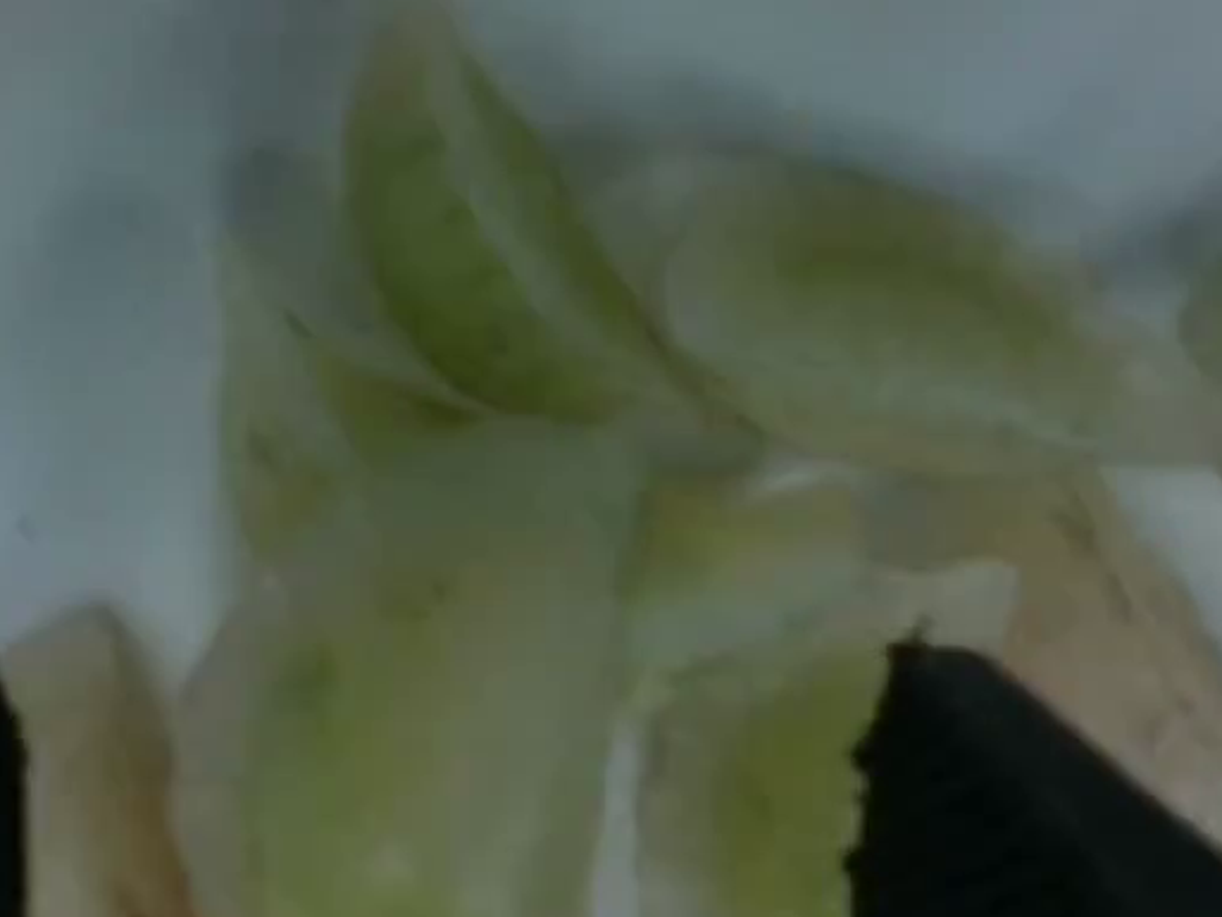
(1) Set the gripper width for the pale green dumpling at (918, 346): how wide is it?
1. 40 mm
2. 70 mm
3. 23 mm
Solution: 3
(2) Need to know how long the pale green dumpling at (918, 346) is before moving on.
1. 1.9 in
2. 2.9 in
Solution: 1
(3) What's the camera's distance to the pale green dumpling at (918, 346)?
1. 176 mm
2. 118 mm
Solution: 1
